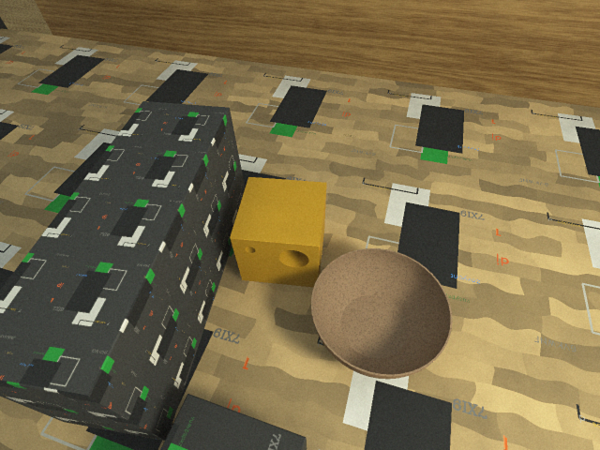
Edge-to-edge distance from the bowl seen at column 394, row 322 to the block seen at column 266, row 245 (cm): 0.7
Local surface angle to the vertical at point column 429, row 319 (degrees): 38
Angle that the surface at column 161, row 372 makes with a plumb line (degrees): 0
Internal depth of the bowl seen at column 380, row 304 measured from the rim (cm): 4.1
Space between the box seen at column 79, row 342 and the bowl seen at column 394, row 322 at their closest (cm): 9.8
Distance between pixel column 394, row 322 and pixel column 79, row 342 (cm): 25.1
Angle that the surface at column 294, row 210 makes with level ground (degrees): 0
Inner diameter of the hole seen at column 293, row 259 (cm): 2.8
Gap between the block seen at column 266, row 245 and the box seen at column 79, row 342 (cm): 1.9
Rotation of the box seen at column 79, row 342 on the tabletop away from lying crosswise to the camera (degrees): 81
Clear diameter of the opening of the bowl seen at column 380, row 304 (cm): 11.3
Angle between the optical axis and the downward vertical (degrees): 39
